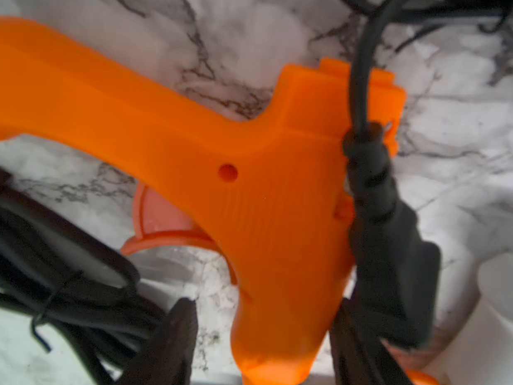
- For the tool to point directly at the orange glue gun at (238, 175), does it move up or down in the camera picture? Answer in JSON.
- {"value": "up"}
